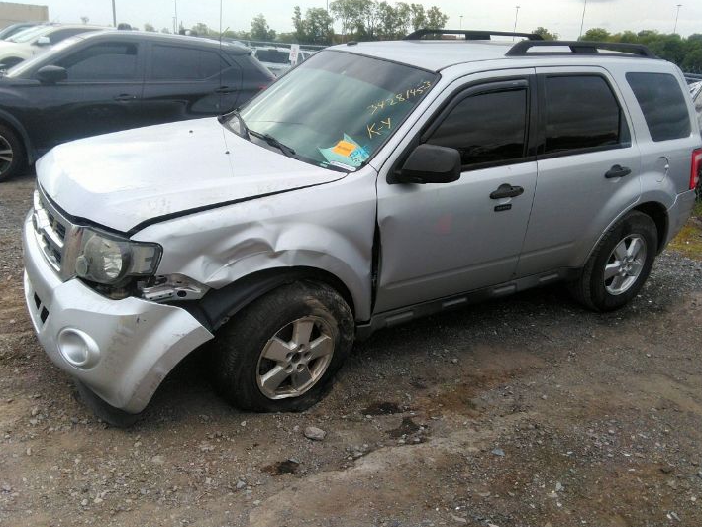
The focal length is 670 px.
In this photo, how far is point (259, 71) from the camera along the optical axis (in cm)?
850

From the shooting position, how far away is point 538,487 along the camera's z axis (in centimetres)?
314

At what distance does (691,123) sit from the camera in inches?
202

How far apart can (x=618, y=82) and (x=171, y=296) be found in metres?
3.40

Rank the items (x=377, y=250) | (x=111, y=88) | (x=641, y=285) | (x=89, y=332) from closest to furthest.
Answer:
(x=89, y=332) < (x=377, y=250) < (x=641, y=285) < (x=111, y=88)

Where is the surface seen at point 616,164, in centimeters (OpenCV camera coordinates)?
(179, -67, 455)

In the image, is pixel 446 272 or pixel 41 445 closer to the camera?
pixel 41 445

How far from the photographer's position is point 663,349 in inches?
187

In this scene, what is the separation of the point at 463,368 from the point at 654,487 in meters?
1.32

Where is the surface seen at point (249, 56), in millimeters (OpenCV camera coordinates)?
(-1287, -2605, 8517)

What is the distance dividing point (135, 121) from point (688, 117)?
5841mm

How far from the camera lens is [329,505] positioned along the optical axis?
9.51 feet

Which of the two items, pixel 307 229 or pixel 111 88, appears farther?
pixel 111 88

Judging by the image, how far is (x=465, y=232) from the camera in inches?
153

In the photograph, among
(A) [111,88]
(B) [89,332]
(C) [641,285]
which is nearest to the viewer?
(B) [89,332]

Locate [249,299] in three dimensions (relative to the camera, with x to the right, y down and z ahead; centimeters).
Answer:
(-48, 17, 314)

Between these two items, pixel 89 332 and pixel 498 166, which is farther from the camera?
pixel 498 166

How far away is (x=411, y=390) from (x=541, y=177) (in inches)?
59.9

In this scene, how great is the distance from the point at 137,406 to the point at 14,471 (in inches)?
22.4

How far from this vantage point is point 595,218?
4.59 metres

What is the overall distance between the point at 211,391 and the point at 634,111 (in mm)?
3406

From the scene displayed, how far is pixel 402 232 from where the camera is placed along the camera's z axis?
3.61m

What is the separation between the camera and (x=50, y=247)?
3.34 meters
